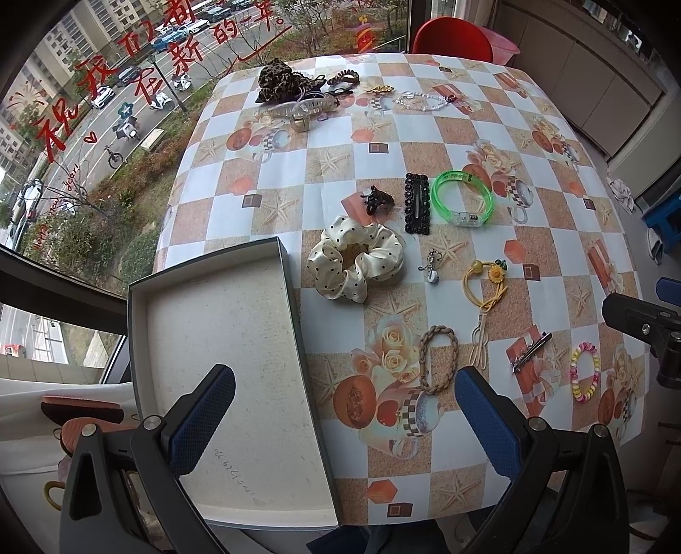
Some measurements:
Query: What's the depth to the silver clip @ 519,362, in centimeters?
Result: 22.4 centimeters
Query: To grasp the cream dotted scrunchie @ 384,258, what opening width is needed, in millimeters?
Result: 64 millimeters
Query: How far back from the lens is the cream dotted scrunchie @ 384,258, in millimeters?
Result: 243 millimeters
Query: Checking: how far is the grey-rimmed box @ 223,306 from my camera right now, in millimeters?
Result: 267 millimeters
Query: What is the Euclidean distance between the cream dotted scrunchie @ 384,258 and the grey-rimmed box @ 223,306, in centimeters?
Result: 17.8 centimeters
